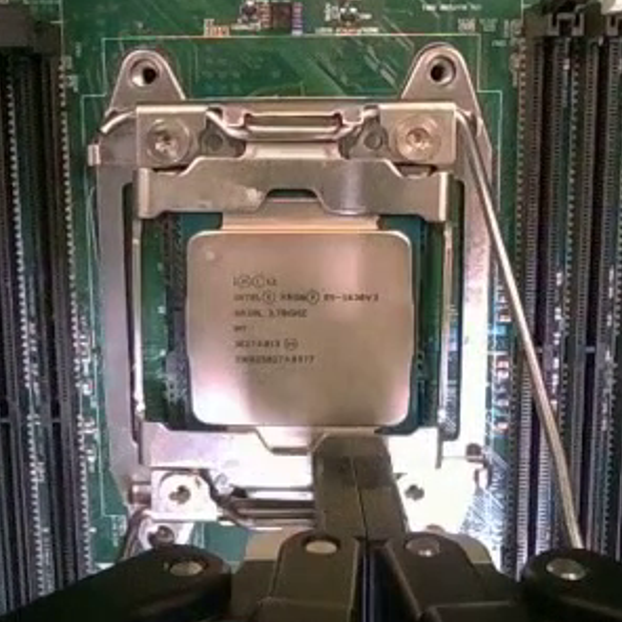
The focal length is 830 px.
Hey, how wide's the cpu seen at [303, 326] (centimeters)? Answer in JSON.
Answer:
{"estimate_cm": 4.4}
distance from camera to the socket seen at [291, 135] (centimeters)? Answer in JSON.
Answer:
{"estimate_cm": 15.4}
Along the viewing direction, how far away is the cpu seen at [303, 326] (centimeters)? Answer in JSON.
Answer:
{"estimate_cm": 15.8}
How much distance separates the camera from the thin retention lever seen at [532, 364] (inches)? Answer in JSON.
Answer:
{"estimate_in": 6.5}
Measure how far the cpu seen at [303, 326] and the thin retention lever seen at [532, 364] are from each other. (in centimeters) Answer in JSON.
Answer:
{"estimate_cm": 4.7}
